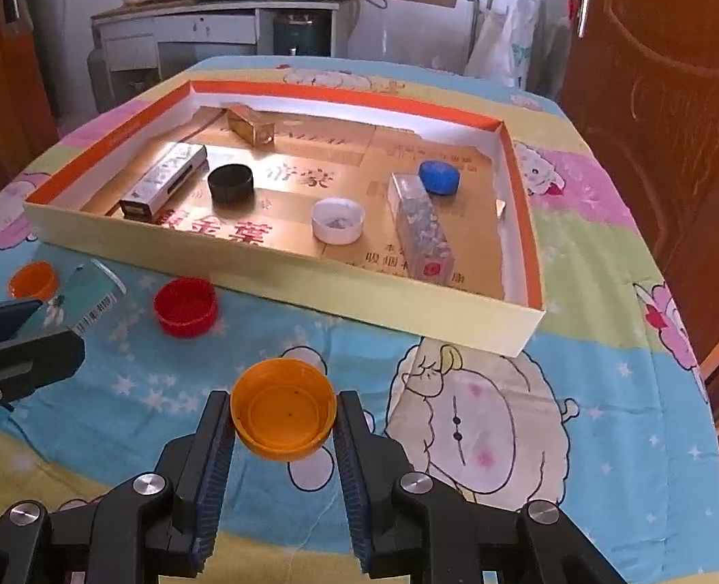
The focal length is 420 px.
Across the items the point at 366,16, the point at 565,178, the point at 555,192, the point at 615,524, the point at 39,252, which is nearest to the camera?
the point at 615,524

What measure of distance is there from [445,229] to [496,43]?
52.54 inches

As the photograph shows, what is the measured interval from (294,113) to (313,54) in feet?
4.994

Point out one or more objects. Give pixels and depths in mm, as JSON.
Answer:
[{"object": "orange plastic cap", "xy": [283, 408], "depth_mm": 115}]

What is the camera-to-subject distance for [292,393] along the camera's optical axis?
0.118m

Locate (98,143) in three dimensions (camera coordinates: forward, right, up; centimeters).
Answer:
(25.2, -18.8, 11.2)

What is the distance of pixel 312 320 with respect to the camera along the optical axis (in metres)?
0.195

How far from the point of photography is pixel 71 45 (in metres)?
1.914

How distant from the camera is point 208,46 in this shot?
166.2cm

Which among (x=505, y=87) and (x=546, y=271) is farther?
(x=505, y=87)

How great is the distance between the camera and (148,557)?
0.058 metres

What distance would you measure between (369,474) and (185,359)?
118 millimetres

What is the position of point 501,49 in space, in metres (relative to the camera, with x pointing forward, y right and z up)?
(1.229, 0.526, 0.826)

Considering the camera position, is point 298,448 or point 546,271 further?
point 546,271

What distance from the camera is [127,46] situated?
5.009ft

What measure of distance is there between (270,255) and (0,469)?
6.15 inches

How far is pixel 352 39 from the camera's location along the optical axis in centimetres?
184.3

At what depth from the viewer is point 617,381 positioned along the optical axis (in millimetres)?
189
